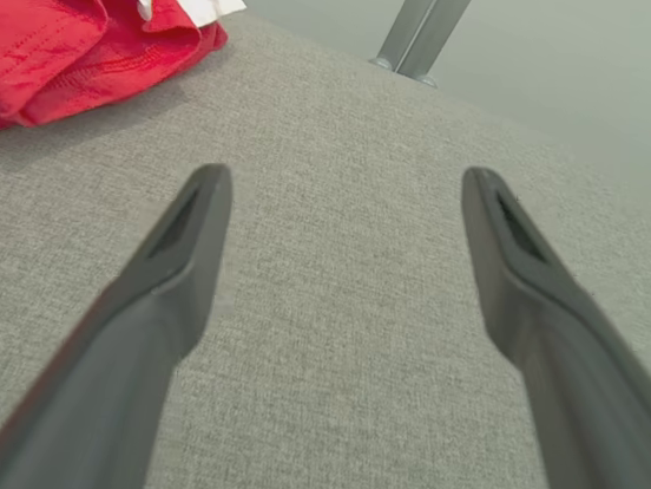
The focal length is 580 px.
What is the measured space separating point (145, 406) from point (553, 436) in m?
0.050

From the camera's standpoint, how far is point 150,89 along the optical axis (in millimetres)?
289

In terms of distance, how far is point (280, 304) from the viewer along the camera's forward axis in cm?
23.1

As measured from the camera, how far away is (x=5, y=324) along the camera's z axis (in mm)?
188

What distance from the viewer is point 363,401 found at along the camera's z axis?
22.0cm

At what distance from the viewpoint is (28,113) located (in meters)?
0.216

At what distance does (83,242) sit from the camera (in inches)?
8.52

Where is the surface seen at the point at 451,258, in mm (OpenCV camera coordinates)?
(62, 6, 287)

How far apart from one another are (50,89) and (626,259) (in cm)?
32.5

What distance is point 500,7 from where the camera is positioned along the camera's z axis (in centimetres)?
66.8

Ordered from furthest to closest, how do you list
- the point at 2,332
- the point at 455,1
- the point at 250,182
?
the point at 455,1, the point at 250,182, the point at 2,332

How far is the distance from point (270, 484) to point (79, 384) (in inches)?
5.32

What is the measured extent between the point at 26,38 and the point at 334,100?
0.186 m

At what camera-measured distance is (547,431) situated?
0.075 meters

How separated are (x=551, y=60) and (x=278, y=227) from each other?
23.51 inches

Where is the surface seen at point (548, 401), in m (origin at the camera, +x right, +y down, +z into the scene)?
(0.027, 0.019, 0.073)

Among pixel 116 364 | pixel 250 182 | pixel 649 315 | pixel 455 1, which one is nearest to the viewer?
pixel 116 364

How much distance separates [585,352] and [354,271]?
18.7 cm

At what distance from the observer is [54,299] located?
7.85 inches

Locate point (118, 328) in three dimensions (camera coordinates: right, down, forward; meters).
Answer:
(-0.026, 0.010, 0.074)

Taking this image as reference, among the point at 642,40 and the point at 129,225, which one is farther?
the point at 642,40

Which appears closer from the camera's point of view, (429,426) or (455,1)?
(429,426)

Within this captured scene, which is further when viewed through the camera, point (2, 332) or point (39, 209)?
point (39, 209)
